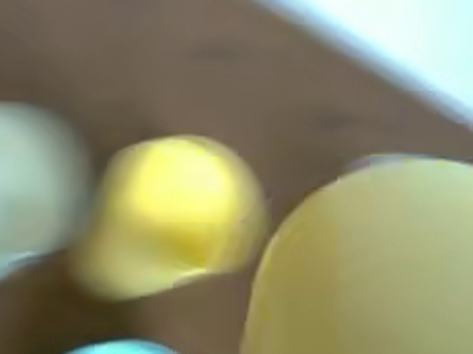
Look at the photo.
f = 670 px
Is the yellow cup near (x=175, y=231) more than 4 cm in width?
yes

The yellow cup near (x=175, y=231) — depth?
I'd estimate 39.4 cm.

